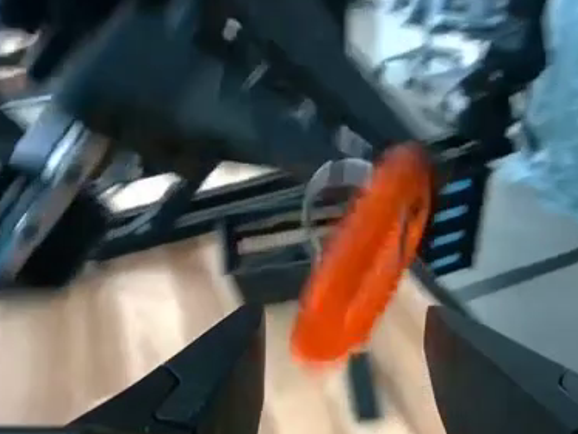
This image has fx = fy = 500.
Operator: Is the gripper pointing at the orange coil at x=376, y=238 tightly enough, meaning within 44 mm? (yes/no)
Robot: yes
